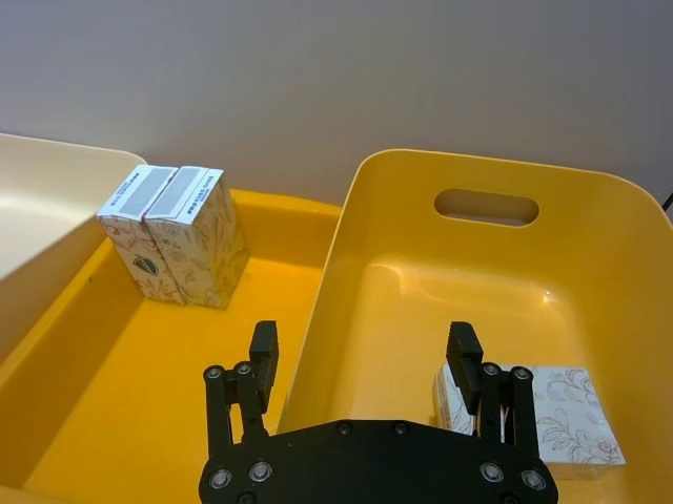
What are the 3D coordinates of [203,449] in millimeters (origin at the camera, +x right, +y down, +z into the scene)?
(-90, 132, 274)

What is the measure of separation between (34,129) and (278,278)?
269mm

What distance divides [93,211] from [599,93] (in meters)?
0.451

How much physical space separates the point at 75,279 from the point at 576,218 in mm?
367

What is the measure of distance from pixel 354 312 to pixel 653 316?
0.667ft

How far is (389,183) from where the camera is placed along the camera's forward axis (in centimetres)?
32.4

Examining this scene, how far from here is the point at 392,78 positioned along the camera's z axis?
0.277m

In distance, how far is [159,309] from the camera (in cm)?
34.4

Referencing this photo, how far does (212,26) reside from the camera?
0.278 meters

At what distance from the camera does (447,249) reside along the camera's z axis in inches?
14.23

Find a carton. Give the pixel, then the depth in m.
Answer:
[568,415], 0.255 m

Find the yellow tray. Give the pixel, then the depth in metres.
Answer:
[63,345], 0.269 metres

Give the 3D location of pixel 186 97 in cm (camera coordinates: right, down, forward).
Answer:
(-11.9, -12.2, 32.3)

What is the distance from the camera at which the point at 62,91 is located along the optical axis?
1.129 feet

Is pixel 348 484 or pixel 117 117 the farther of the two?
pixel 117 117

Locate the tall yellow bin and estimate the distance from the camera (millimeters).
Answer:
[420,273], 374 millimeters

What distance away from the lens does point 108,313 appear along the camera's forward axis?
309 mm

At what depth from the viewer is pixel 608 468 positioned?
9.57 inches

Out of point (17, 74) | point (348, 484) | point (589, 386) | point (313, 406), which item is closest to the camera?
point (348, 484)

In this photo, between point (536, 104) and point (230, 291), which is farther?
point (230, 291)
